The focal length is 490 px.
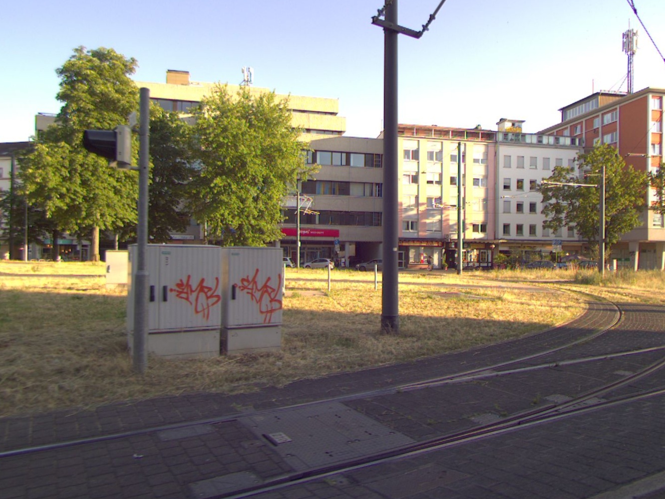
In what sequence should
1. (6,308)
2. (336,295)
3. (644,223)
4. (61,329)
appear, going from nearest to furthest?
1. (61,329)
2. (6,308)
3. (336,295)
4. (644,223)

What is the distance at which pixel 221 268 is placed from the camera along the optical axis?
6.90 metres

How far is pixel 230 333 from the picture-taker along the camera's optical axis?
675 cm

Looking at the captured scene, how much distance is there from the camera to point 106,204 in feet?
120

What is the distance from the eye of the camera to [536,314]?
11271mm

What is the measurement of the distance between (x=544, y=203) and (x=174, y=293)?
205 ft

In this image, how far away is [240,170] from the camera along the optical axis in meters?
40.7

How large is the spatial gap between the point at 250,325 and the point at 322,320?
2473 millimetres

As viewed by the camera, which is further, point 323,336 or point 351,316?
point 351,316

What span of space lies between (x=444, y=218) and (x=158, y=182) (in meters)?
36.5

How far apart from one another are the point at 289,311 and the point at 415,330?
2.85 m

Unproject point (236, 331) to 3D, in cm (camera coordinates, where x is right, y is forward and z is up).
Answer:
(-133, 682, -110)

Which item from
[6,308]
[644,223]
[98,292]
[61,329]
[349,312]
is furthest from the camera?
[644,223]

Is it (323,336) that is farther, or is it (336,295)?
(336,295)

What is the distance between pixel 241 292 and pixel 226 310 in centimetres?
31

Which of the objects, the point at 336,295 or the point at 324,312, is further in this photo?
the point at 336,295

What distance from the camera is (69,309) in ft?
30.6

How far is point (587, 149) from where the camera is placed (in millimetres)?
68973

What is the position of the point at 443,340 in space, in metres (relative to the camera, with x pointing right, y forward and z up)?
(1.81, 7.98, -1.43)

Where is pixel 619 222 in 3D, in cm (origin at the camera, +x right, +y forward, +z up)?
(3165, 5395, 285)

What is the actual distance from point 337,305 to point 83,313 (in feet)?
17.6

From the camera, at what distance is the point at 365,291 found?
592 inches

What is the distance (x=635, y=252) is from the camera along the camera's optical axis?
69.9 meters
